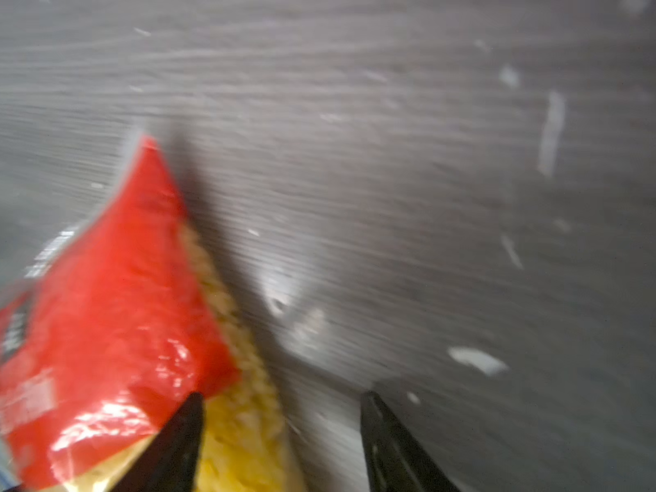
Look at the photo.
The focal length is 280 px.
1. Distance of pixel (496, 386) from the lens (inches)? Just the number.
3.3
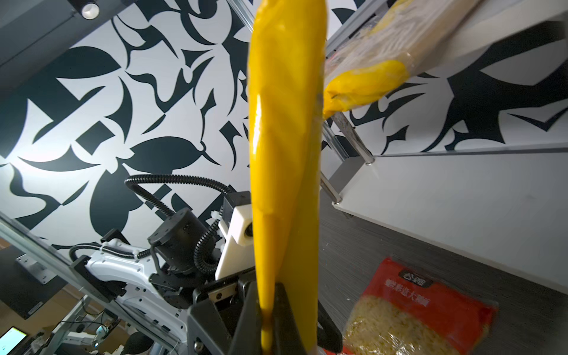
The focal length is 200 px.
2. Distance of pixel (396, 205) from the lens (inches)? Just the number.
17.5
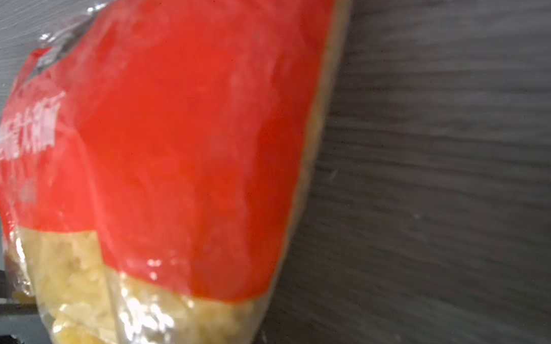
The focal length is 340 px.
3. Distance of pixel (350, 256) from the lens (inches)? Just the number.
4.0
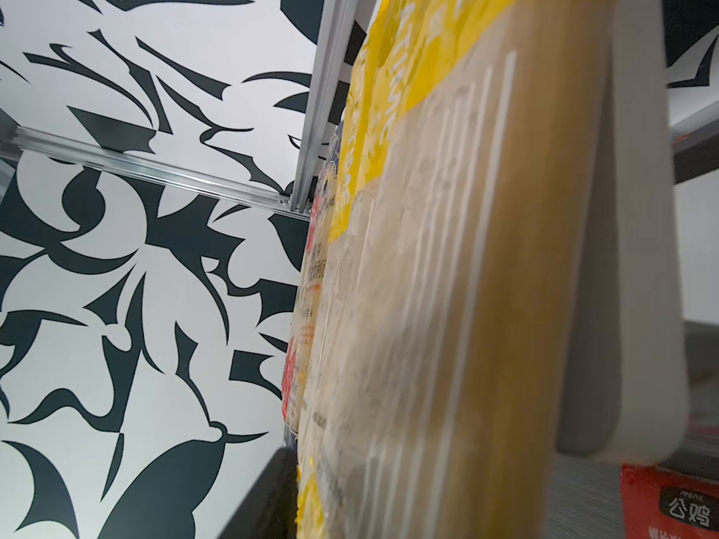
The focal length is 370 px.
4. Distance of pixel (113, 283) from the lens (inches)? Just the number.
30.1
